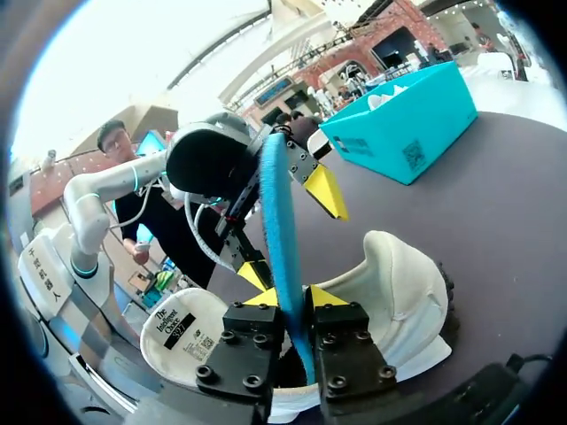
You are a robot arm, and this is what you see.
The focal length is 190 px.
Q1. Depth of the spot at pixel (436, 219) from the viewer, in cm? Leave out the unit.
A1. 19

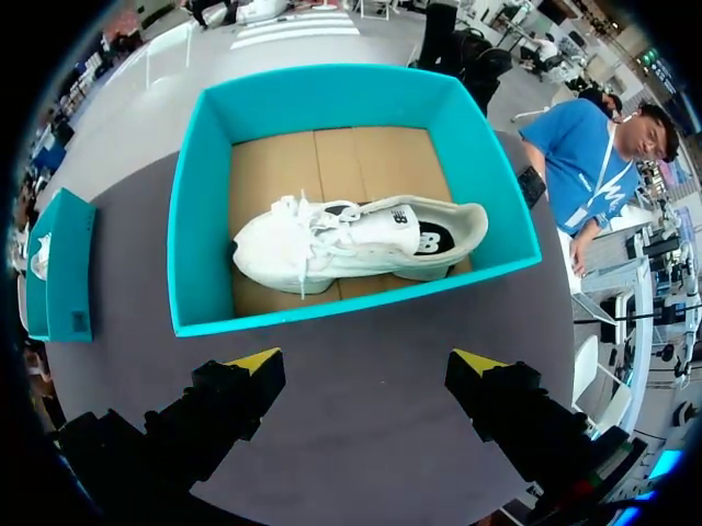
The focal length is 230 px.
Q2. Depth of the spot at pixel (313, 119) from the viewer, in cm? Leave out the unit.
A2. 31

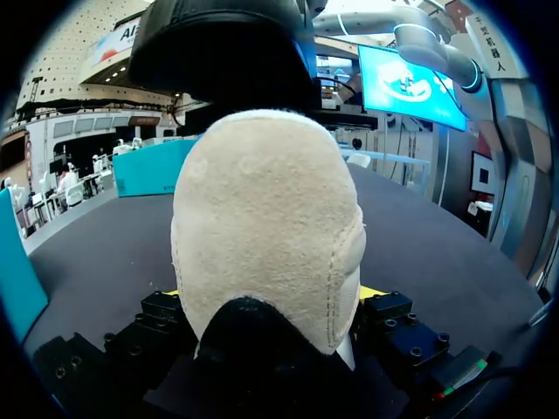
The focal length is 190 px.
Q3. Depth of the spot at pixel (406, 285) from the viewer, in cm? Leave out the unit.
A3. 13

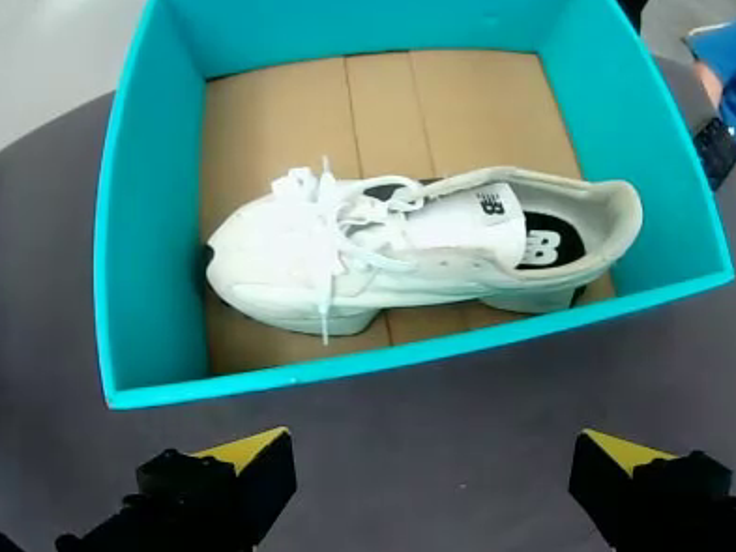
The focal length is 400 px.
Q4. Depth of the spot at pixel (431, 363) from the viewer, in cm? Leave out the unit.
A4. 30

